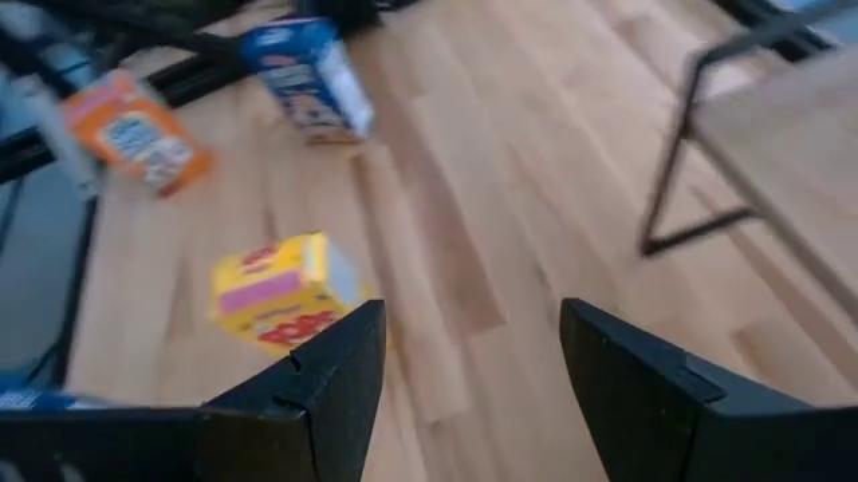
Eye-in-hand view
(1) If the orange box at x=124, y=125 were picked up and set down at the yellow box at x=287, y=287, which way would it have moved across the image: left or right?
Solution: right
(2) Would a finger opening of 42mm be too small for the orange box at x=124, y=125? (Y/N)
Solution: Y
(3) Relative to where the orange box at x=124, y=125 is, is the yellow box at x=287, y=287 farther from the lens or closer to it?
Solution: closer
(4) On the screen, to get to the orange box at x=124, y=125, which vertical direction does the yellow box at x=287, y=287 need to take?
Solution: up
